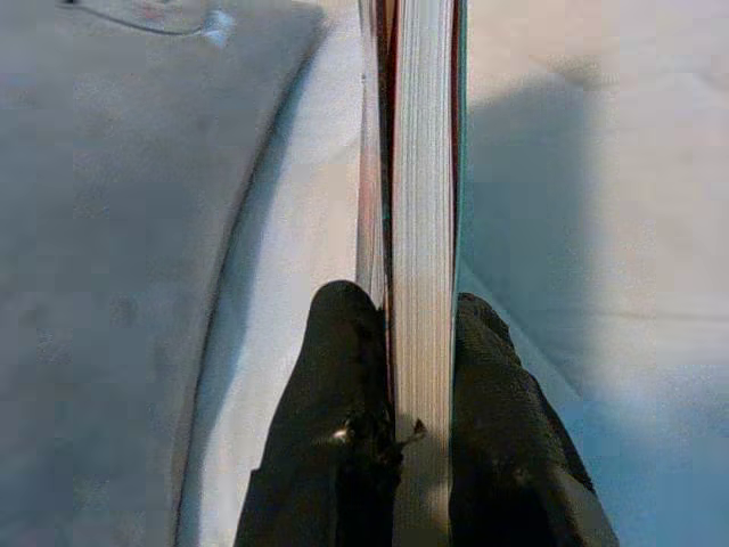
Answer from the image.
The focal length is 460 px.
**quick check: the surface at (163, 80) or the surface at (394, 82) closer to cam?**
surface at (394, 82)

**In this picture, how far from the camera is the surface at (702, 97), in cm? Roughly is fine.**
19

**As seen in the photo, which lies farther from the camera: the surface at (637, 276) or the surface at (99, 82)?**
surface at (99, 82)

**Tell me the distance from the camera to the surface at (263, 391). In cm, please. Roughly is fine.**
27

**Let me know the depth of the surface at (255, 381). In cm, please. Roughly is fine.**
27

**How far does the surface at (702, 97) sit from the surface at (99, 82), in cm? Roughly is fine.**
30

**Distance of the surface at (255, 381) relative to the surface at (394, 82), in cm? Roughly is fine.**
23

